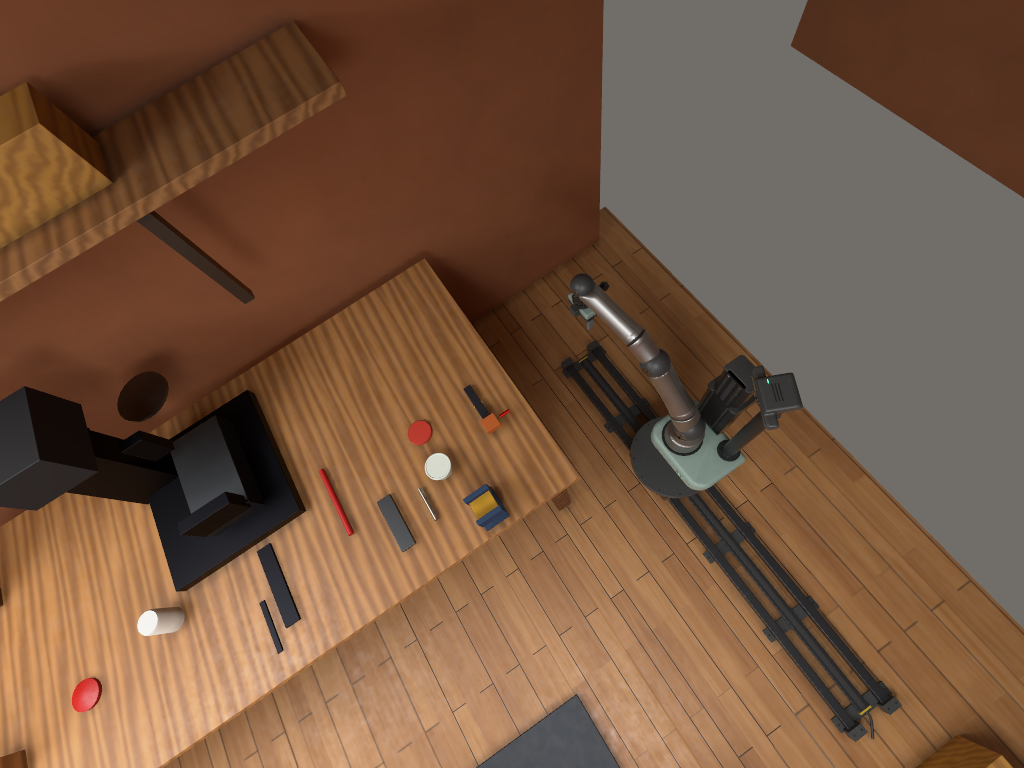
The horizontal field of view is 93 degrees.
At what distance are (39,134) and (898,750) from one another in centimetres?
360.7

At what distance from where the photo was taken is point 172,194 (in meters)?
1.234

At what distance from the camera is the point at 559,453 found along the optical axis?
1.869 meters

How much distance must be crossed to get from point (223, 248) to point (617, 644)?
8.100 ft

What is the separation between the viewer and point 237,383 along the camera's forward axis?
2211mm

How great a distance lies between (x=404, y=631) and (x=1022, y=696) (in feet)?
9.218

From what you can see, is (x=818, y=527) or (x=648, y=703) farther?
(x=818, y=527)

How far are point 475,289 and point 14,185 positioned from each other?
200.8 centimetres

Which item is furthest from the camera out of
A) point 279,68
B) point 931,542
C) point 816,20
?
point 816,20

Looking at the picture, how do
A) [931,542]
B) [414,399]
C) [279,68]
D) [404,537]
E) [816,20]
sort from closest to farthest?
[279,68] < [404,537] < [414,399] < [931,542] < [816,20]

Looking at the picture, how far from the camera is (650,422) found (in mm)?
2521

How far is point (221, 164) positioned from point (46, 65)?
1.478 feet

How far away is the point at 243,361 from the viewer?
2.314 m

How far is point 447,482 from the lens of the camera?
189.7 centimetres

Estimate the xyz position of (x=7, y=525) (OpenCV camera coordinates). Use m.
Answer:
(-2.214, 0.621, 2.133)

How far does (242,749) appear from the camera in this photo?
248.9 centimetres

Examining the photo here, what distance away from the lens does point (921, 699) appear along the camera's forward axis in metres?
2.143

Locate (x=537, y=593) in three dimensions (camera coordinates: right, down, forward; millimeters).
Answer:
(133, 1093, 2536)

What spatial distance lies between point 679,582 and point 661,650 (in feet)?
1.080

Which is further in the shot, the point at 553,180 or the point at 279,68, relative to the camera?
the point at 553,180

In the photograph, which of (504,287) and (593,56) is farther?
(504,287)

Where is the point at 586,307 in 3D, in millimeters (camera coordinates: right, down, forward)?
(253, -260, 1651)

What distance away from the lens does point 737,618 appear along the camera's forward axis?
2.359m
